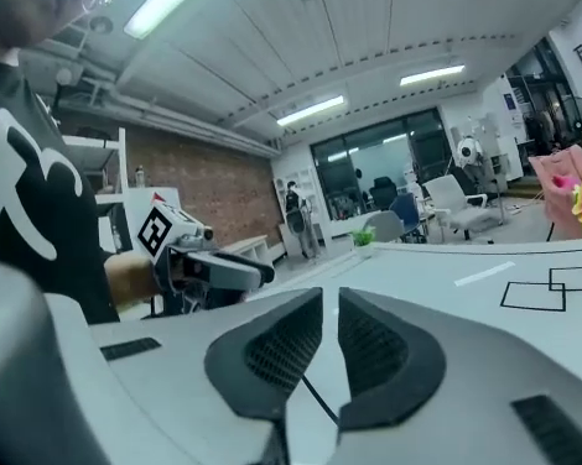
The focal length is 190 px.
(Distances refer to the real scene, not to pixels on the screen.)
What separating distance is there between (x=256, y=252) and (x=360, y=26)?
11.731 ft

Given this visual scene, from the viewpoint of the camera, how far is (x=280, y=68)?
6.592ft

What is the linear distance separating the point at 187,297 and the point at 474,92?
240.61 inches

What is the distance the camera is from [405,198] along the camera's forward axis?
199.2 cm

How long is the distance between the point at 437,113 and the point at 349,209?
3463 mm

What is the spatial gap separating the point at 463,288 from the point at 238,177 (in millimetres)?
3949

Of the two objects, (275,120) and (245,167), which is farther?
(245,167)

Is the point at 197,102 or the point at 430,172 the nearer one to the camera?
the point at 197,102

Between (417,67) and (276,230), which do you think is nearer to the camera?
(417,67)

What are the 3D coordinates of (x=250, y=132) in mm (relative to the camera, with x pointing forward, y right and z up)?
(3851, -981, 2191)

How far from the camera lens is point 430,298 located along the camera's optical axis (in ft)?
0.91

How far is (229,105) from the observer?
2.71 meters

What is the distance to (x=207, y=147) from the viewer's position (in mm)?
3069

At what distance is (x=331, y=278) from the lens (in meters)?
0.54

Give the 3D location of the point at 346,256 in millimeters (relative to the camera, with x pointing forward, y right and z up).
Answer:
(677, 201, -94)

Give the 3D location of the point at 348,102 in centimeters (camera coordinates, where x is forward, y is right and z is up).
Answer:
(321.8, 114.7, 277.7)

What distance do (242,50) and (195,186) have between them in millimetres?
2009

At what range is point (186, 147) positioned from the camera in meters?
2.67

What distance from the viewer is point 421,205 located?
6.401 feet

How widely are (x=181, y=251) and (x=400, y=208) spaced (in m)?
2.40

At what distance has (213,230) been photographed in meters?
2.97
